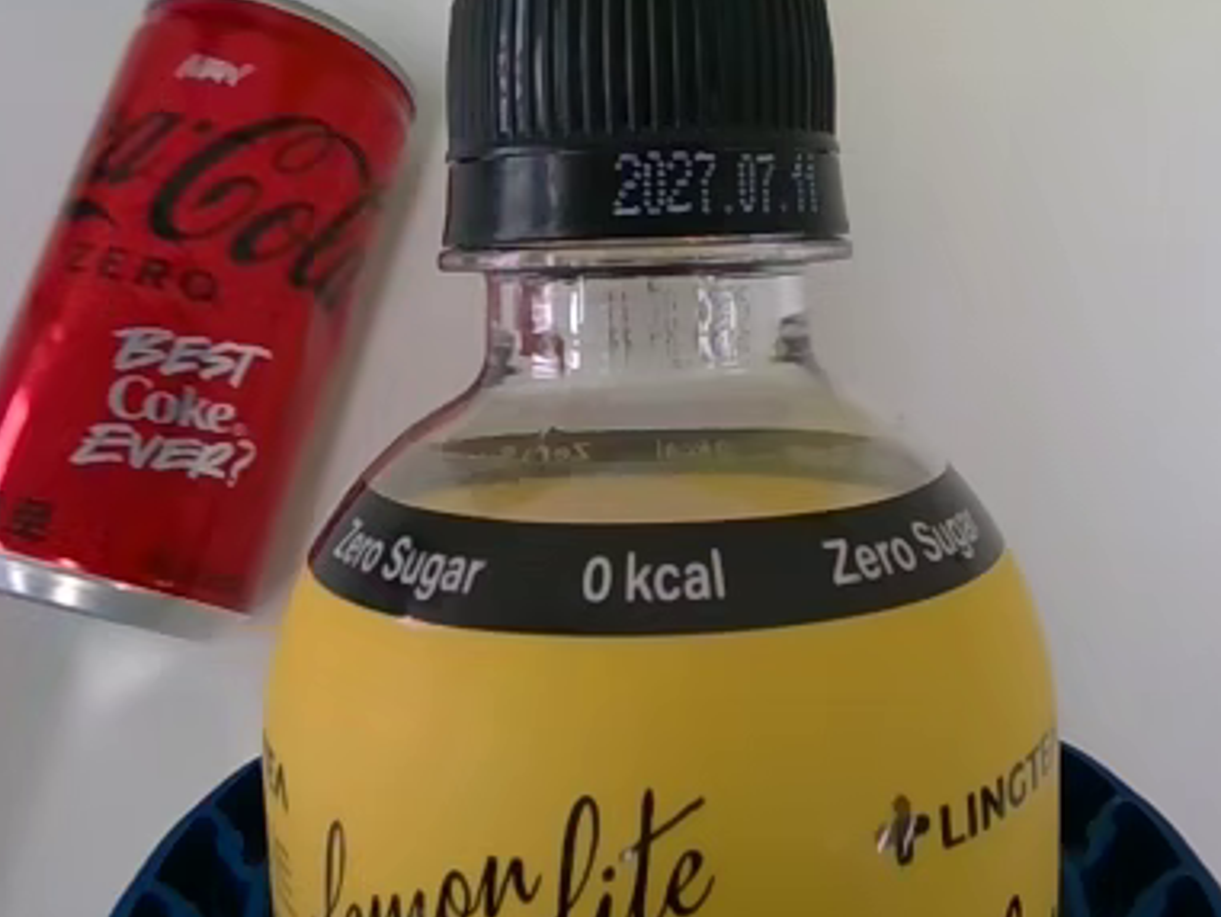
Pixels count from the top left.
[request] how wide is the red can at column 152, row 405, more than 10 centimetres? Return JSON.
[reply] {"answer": false}
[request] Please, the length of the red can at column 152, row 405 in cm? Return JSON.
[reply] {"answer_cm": 10.4}
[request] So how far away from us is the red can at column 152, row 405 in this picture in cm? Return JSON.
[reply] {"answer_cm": 19.4}
